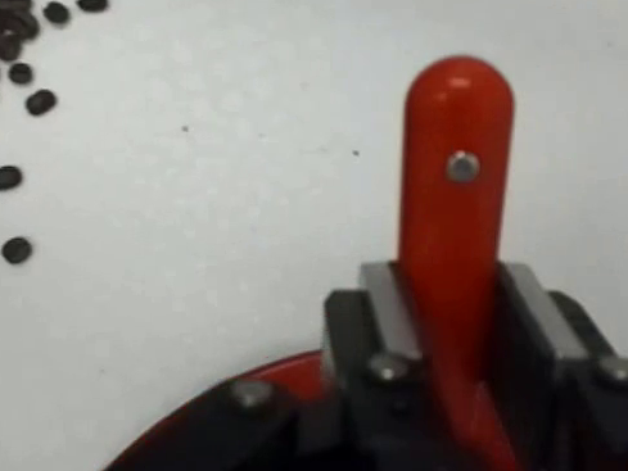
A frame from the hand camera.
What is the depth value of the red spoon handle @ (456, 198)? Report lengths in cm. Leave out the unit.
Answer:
15.5
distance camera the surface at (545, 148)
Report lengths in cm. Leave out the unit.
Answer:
33.8
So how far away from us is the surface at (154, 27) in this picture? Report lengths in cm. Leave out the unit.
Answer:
33.9
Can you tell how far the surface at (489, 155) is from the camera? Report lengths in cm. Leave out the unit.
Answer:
15.3
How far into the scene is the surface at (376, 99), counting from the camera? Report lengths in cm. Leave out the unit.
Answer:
33.8
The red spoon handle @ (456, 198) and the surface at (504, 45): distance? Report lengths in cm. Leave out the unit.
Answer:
20.4
